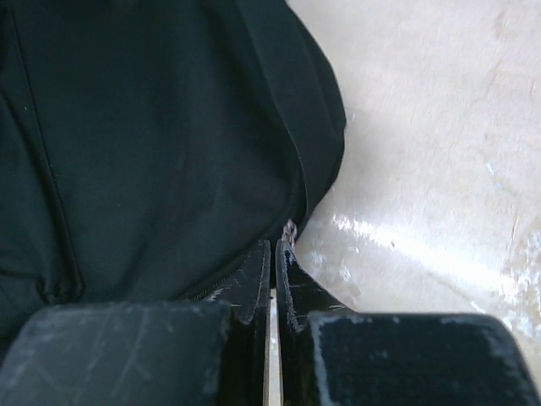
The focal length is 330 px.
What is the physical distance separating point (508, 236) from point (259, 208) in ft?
0.565

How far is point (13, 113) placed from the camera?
235mm

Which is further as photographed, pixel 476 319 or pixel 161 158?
pixel 161 158

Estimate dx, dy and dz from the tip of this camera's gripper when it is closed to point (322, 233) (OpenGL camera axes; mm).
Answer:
(35, -1, -102)

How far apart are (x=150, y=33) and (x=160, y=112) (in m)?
0.058

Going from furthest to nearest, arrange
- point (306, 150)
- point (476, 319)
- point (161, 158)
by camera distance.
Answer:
point (161, 158)
point (306, 150)
point (476, 319)

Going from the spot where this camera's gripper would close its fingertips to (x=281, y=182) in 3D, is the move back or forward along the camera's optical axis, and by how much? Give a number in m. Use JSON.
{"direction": "forward", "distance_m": 0.064}

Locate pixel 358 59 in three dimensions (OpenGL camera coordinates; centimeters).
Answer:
(6.7, 12.2, -27.1)

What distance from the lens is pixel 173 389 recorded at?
2.9cm

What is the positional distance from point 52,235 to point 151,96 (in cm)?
11.9

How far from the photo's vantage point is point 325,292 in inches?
3.53

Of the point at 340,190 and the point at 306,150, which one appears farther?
the point at 340,190

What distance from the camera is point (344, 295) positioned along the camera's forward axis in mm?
240

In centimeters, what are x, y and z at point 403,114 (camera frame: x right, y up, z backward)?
(9.8, 7.2, -25.6)

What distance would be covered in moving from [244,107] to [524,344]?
240mm

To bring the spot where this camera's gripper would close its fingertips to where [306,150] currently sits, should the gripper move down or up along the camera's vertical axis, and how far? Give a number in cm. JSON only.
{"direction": "up", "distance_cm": 5.0}

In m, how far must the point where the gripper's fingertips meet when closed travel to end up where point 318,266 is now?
0.106

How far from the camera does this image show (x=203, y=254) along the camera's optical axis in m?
0.215

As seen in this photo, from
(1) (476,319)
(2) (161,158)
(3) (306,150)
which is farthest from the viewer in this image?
(2) (161,158)

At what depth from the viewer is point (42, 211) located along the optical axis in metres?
0.228

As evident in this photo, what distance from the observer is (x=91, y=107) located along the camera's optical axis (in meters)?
0.237

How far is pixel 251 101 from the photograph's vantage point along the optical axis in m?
0.220

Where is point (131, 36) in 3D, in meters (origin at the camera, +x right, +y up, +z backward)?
(-0.105, 0.123, -0.237)

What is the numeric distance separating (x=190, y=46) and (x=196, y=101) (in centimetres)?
4.0

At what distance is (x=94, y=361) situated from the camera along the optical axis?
0.031 metres

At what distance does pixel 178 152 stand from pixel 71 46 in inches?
4.32
